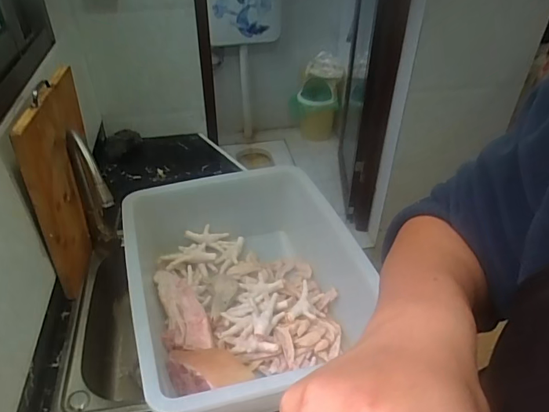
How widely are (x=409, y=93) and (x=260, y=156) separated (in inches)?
50.24

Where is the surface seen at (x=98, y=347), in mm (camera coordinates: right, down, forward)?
(-398, 321, 970)

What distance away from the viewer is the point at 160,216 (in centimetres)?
89.4

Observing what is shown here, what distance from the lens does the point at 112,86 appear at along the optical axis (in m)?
1.20

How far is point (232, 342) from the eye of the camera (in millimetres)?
735

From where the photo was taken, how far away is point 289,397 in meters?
0.19

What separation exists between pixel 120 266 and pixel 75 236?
0.510ft

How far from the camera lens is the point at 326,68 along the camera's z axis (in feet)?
5.49

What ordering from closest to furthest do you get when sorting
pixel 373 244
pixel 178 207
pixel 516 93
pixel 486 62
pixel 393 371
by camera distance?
pixel 393 371
pixel 178 207
pixel 486 62
pixel 516 93
pixel 373 244

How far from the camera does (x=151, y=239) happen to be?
0.89 metres

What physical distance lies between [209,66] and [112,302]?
595 millimetres

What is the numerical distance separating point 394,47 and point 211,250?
609mm

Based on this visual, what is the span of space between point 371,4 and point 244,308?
0.76 metres

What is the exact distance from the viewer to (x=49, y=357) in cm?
73.4

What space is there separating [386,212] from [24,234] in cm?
116.6

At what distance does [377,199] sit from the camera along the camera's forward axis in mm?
1573

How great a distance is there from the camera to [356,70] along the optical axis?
158.3 cm

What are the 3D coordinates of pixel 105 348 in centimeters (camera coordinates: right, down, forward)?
(-38.5, 32.4, 97.6)

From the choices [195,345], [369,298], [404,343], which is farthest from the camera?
[369,298]

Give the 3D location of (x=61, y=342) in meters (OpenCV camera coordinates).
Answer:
(-0.385, 0.247, 0.772)

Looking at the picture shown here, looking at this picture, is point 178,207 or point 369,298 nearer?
point 369,298

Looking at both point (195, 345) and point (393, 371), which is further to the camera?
point (195, 345)

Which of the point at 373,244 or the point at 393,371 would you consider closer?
the point at 393,371
